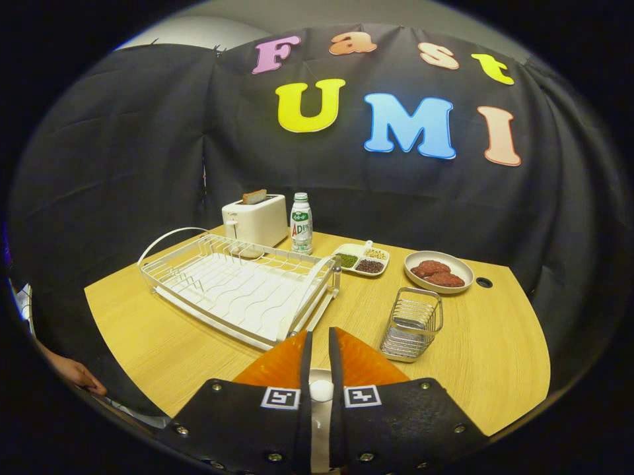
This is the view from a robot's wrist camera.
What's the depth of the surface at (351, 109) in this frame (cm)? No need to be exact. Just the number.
68
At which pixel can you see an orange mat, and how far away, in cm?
not visible
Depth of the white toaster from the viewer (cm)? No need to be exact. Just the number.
55
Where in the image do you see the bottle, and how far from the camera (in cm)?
(301, 224), 58 centimetres
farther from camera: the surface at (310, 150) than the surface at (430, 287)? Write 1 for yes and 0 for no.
1
